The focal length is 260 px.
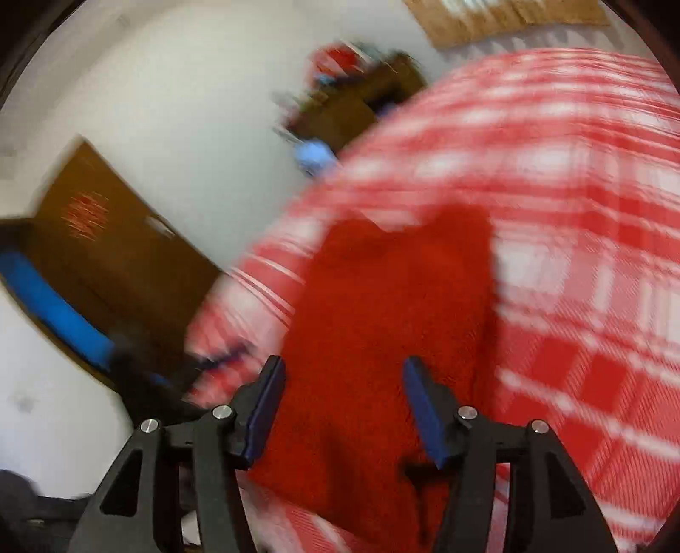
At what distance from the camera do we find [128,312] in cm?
133.7

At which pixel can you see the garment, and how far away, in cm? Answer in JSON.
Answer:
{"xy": [383, 340], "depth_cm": 19.2}

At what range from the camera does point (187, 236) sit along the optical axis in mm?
1618

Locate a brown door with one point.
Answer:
[115,264]

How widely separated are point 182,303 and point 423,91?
2501mm

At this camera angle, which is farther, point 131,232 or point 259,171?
point 259,171

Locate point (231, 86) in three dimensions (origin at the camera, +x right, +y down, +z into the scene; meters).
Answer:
(-0.846, -1.577, 1.393)

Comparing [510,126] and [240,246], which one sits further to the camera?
[240,246]

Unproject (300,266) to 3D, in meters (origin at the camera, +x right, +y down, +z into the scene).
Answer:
(-0.060, -0.038, 0.372)

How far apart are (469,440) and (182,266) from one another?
6.150 ft

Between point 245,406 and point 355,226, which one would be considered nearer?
point 245,406

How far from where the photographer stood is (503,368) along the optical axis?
12.9cm

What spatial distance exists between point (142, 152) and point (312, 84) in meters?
1.465

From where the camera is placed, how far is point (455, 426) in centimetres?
7.0

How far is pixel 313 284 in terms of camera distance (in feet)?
0.972

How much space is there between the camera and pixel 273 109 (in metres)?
1.622

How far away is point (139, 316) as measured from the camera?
139.2cm

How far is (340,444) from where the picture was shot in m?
0.159

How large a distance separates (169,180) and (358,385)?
195.3 centimetres
